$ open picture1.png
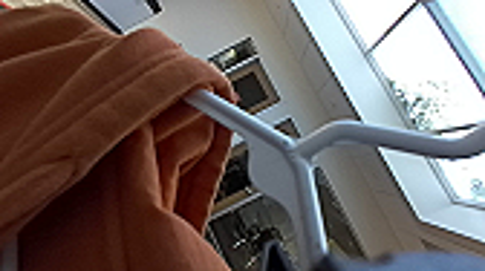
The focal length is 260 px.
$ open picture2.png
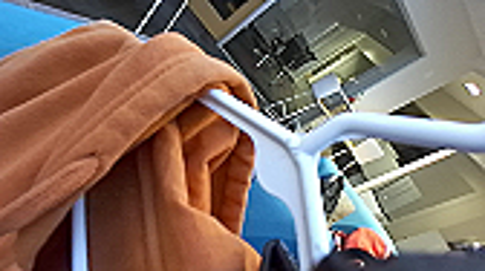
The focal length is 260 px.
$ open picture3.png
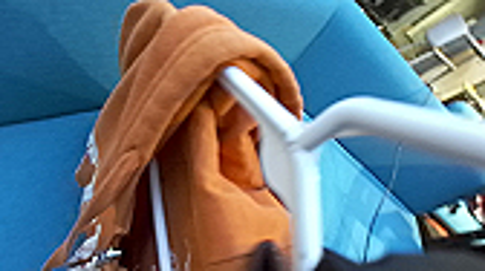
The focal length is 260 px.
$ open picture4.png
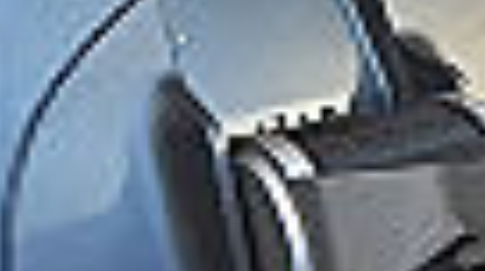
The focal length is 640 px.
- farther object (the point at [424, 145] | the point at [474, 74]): The point at [474, 74].
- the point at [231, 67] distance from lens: 49 cm.
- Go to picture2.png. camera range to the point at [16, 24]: 40 cm.
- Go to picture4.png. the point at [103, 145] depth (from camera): 41 cm.
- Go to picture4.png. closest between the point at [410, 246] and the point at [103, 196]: The point at [410, 246].
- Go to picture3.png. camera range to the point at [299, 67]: 90 cm.
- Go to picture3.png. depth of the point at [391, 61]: 81 cm.
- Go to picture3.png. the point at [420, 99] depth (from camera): 85 cm.
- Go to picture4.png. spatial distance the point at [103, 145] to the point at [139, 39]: 8 cm.
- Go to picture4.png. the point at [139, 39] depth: 43 cm.
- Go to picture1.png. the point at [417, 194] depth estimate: 342 cm.
